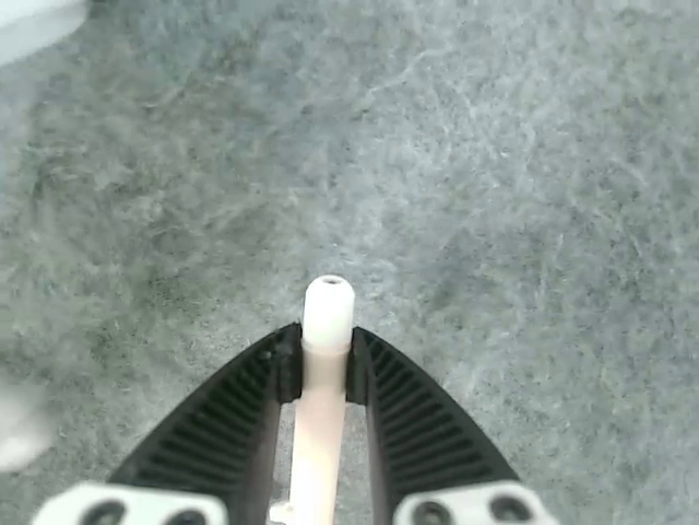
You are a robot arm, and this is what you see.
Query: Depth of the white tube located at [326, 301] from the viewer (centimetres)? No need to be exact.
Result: 12 centimetres.
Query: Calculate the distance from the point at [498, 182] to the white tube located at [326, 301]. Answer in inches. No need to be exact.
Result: 4 inches.
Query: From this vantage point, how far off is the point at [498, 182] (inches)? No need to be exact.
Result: 7 inches.
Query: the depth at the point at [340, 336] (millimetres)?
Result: 121 millimetres.
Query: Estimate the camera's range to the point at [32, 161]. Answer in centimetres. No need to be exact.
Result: 18 centimetres.
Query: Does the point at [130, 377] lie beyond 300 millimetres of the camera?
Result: Nope.
